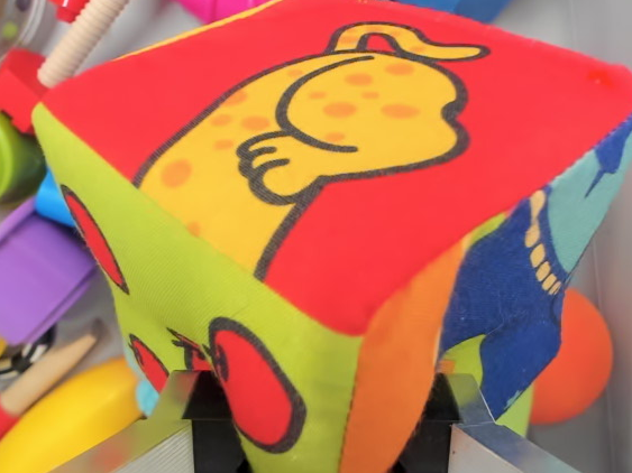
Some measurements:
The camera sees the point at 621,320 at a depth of 0.23 m.
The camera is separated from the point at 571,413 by 0.23 m.
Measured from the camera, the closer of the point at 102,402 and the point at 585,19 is the point at 585,19.
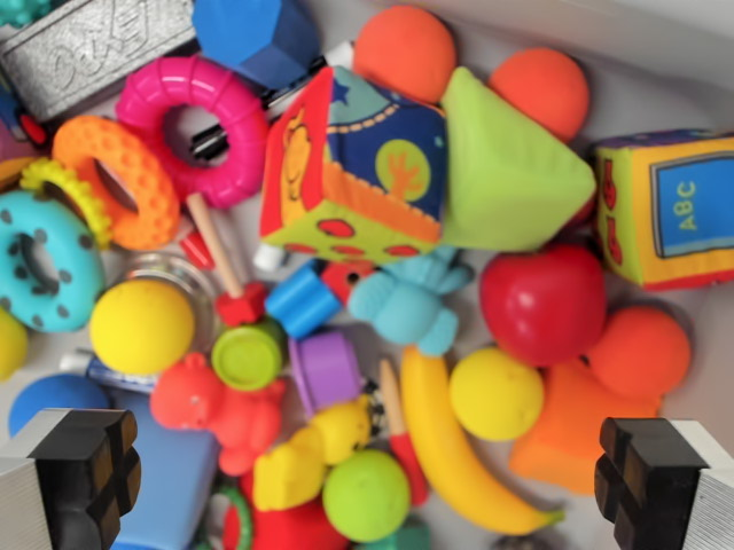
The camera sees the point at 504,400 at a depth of 0.37 m.
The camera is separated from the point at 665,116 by 0.36 m.
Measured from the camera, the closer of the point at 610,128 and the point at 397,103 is the point at 397,103.
